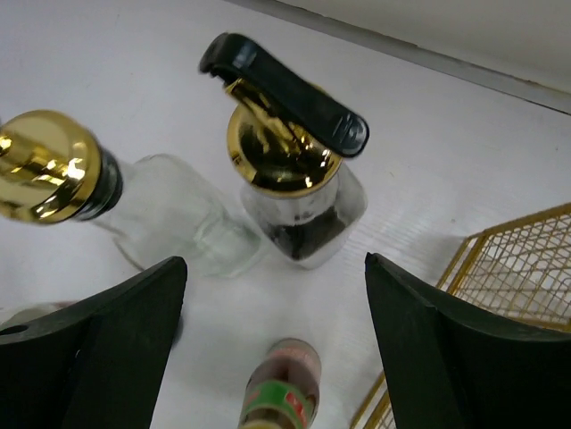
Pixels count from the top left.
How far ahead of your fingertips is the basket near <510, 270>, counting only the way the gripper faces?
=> 3.5 in
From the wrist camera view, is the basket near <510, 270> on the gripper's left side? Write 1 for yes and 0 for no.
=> 0
